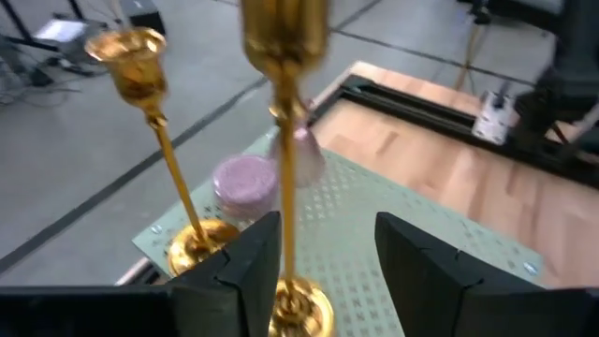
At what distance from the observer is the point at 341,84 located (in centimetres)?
66.5

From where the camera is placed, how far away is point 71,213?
4.731 feet

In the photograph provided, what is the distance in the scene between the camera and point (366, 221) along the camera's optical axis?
12.34 inches

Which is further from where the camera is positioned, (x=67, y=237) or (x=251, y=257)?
(x=67, y=237)

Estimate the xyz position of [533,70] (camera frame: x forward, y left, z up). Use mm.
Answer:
(2338, -1801, 792)

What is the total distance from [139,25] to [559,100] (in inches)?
117.87

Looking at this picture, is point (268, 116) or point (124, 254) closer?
point (124, 254)

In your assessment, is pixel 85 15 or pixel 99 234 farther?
pixel 85 15

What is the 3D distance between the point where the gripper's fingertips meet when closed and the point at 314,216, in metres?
0.21

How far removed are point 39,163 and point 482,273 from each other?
219.2 cm

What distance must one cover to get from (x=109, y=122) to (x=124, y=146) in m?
0.29

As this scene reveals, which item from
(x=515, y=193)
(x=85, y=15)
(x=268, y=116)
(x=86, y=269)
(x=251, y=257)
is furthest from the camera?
(x=85, y=15)

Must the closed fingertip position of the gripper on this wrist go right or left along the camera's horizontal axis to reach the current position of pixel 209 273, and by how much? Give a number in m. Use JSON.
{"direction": "left", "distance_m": 0.030}

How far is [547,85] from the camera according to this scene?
0.47 m

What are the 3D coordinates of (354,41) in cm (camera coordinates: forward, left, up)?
(260.8, -45.0, 112.7)

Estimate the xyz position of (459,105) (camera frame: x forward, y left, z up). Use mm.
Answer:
(640, -333, 142)

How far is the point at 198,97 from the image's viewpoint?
2.08m

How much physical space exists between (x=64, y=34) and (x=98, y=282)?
84.24 inches

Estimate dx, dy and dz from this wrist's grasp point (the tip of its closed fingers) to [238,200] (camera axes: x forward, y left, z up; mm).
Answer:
(173, 70, -8)

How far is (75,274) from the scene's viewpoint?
4.064 feet

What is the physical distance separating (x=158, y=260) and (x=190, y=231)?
0.04 m

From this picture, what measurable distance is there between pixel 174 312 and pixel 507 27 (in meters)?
3.69

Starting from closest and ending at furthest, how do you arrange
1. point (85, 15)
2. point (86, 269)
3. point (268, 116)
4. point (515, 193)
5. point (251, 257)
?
point (251, 257)
point (515, 193)
point (86, 269)
point (268, 116)
point (85, 15)

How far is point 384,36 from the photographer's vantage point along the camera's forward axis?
2665 mm

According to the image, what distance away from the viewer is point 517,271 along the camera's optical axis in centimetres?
27.8

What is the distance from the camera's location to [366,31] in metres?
2.75

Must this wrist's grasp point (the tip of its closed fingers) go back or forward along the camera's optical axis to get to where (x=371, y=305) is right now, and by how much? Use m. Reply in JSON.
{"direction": "forward", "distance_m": 0.146}
